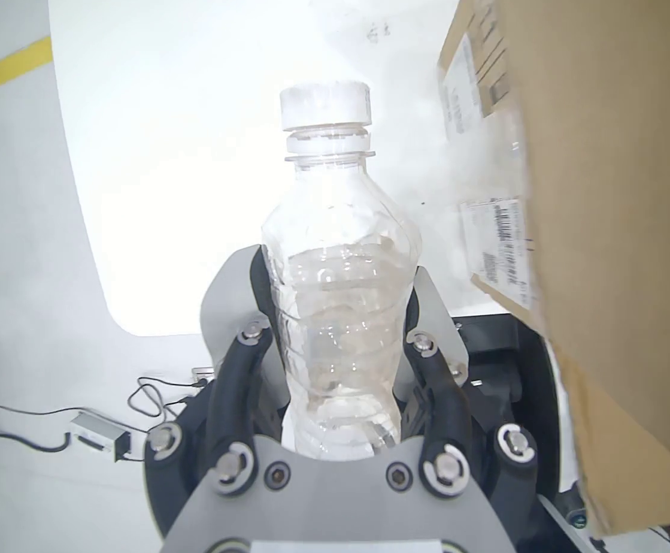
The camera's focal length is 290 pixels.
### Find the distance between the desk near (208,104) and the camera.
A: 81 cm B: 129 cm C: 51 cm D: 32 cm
D

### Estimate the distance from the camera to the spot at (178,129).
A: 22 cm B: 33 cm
B

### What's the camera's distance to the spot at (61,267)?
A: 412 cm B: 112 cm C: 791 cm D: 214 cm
B

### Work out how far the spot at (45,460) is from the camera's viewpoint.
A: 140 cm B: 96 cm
A

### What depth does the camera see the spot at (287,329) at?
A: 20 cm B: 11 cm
B

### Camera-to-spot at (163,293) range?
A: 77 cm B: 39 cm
B

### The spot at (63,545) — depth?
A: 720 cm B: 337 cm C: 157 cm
C

